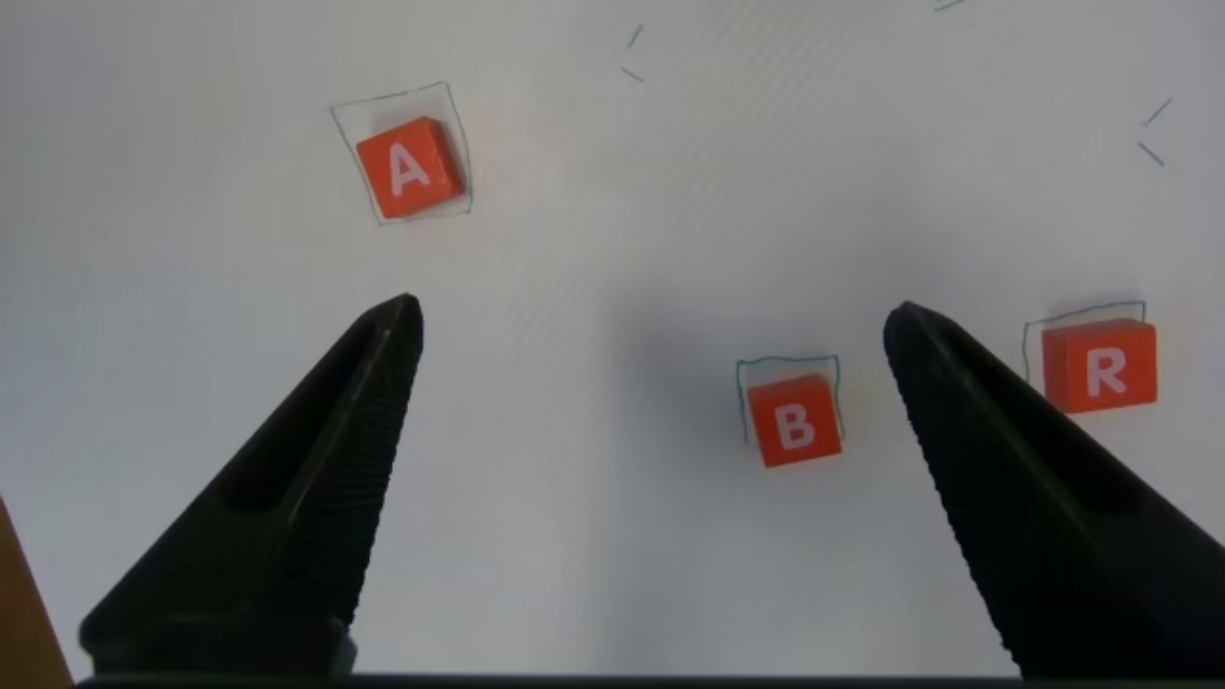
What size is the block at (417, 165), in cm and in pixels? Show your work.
True span ≈ 3.2 cm
Opposite edges: (371, 184), (450, 152)
Span in pixels = √((450 - 371)² + (184 - 152)²) = 85 px
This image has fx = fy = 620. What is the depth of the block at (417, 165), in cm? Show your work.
Depth = focal length · true span / span in pixels = 620 · 3.2 / 85 = 23.3 cm
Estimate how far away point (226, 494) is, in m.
0.076
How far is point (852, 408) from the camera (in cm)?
24.6
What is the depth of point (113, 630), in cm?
6.1
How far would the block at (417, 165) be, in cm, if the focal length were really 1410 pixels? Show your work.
Depth = focal length · true span / span in pixels = 1410 · 3.2 / 85 = 53.1 cm
